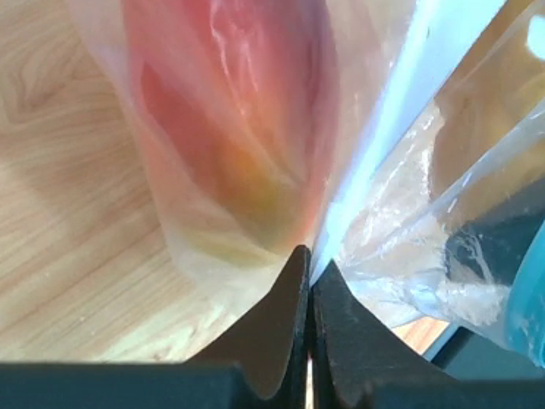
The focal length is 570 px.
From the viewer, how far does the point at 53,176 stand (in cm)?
18.4

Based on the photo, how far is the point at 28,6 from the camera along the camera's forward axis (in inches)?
7.08

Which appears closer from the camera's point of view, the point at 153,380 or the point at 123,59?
the point at 153,380

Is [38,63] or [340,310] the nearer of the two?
[340,310]

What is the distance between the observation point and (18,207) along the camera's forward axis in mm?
179

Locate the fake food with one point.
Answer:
(226,82)

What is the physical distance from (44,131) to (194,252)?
0.06 meters

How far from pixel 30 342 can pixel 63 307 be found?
0.01 m

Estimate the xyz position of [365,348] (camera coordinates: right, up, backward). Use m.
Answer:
(0.014, -0.021, -0.085)

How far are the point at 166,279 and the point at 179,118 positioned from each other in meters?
0.06

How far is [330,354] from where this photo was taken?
8.4 centimetres

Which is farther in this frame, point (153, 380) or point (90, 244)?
point (90, 244)

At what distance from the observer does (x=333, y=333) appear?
0.302 ft

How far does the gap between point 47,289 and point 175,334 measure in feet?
0.15

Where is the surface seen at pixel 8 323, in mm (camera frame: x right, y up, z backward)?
(-79, -36, -178)

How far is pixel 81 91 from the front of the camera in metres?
0.19

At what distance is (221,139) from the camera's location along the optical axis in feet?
0.60

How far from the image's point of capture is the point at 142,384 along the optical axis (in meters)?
0.03
